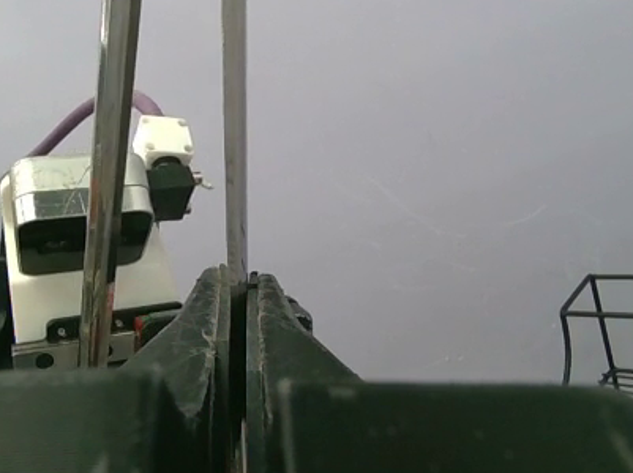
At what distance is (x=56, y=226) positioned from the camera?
0.626 feet

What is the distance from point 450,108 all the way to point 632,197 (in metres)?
0.244

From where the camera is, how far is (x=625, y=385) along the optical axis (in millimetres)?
773

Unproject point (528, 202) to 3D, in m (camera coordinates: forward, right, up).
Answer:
(0.701, 0.230, 0.038)

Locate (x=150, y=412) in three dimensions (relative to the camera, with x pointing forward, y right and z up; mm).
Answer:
(37, -10, -11)

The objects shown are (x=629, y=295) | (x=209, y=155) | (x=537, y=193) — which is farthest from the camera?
(x=629, y=295)

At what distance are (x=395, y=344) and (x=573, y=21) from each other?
0.394m

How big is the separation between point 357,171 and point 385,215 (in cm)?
5.7

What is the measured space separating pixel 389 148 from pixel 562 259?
24.3cm

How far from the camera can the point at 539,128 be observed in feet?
2.252

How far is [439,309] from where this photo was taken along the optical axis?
70.0cm

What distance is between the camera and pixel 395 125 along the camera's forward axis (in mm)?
648

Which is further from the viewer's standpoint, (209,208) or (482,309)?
(482,309)

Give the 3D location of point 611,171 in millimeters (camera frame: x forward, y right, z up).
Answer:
(717, 327, 74)

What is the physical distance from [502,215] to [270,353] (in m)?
0.640

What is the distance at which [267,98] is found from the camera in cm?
61.1

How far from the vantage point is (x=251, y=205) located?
62.8 centimetres

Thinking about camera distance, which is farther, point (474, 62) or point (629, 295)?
point (629, 295)

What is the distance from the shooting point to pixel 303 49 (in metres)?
0.611

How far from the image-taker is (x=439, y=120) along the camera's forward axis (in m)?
0.658

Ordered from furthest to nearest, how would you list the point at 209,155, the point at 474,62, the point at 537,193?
1. the point at 537,193
2. the point at 474,62
3. the point at 209,155

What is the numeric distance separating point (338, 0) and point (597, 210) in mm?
373

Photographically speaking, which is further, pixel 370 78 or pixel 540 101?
pixel 540 101
